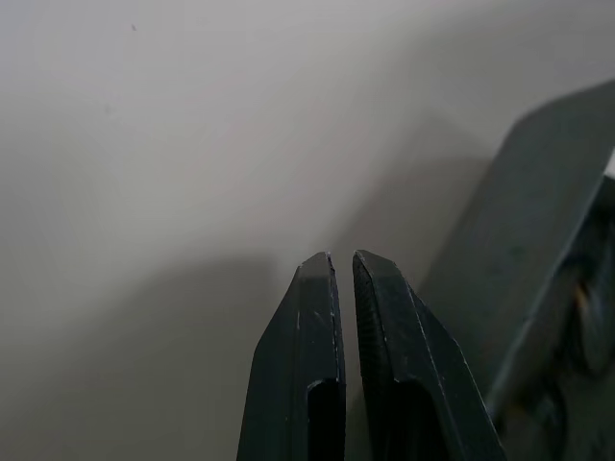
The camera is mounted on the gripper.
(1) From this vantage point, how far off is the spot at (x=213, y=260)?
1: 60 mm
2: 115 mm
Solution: 2
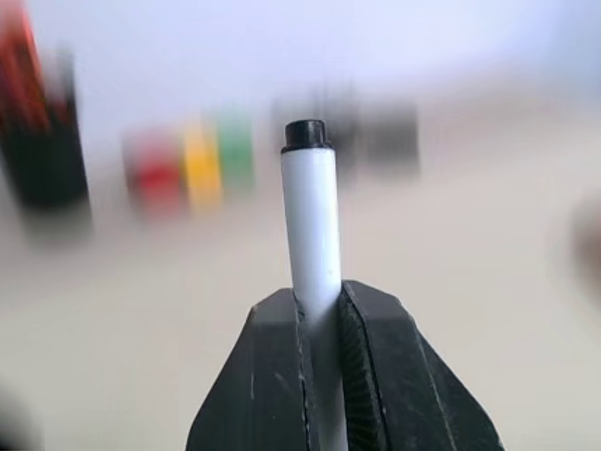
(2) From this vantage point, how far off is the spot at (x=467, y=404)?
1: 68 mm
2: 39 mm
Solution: 1
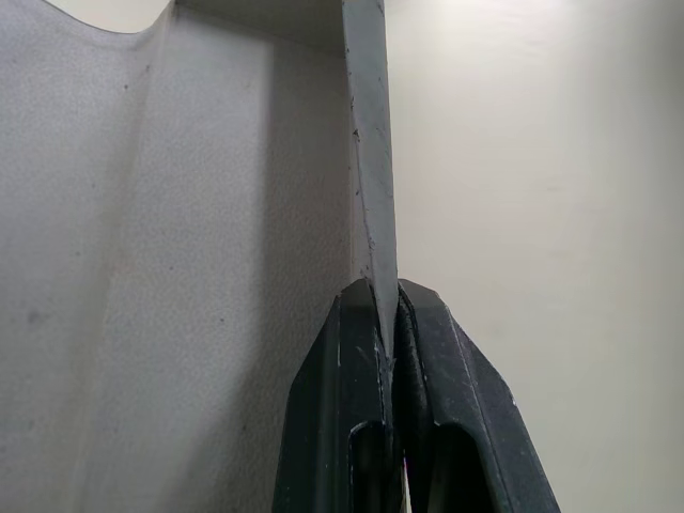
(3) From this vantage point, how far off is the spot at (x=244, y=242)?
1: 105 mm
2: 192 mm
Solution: 1
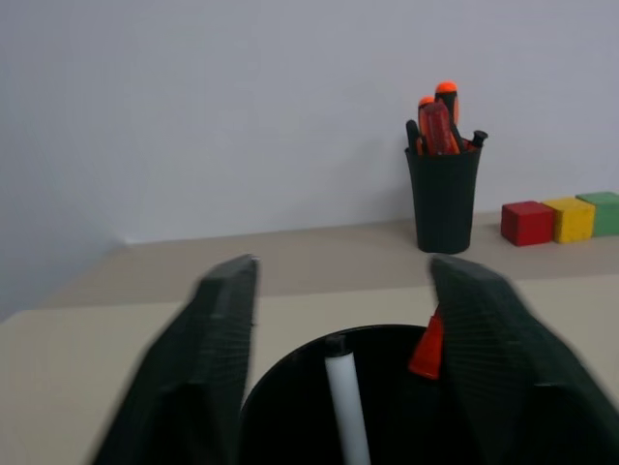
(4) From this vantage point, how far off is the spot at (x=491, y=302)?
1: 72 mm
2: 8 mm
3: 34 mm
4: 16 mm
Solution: 1
